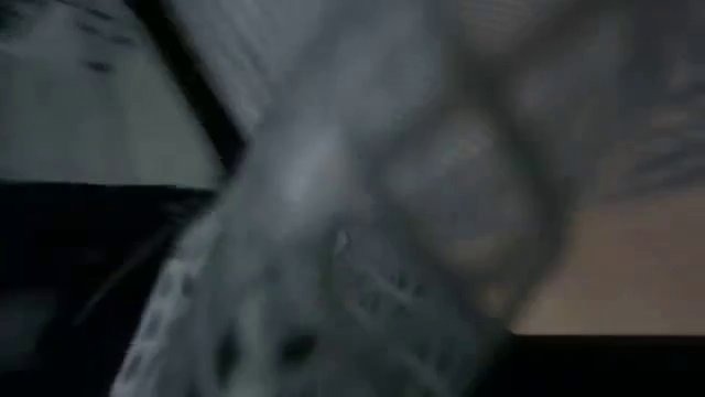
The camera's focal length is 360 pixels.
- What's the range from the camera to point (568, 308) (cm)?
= 19.0
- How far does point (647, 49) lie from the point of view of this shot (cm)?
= 17.4
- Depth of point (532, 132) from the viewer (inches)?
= 8.0
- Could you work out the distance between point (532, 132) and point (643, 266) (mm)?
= 86
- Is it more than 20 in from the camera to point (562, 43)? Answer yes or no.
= No.
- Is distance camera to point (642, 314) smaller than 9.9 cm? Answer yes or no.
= No.
